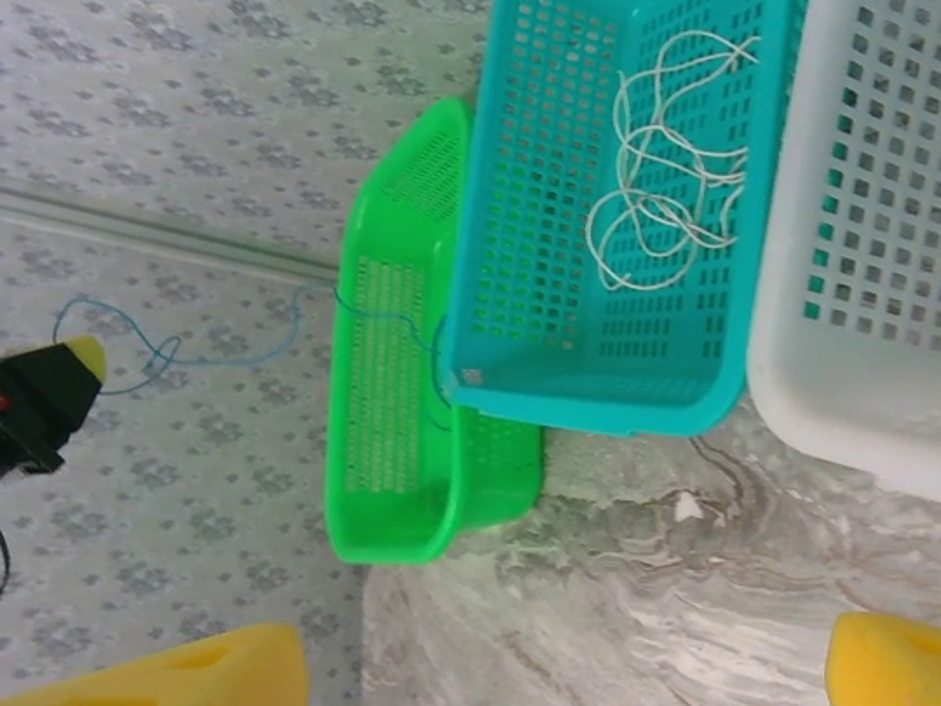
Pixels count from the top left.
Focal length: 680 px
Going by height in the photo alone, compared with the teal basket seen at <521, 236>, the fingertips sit lower.
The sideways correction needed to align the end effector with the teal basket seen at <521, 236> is 2.5 cm left.
